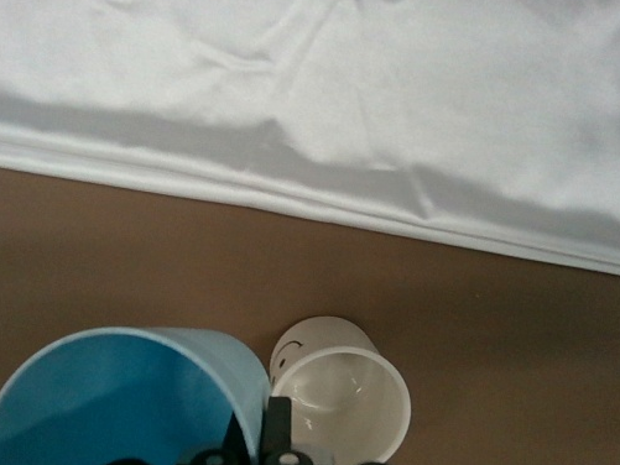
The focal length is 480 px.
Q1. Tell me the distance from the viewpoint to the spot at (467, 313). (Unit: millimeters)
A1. Estimated at 397 millimeters.

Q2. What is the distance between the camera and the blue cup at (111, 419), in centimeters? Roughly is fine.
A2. It's 18 centimeters away.

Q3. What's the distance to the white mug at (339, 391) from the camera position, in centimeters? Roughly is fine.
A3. It's 39 centimeters away.

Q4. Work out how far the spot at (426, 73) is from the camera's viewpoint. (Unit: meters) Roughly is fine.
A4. It's about 0.37 meters away.

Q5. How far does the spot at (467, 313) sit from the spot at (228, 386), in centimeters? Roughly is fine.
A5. Best guess: 31 centimeters.

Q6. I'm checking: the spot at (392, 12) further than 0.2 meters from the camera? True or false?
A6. true

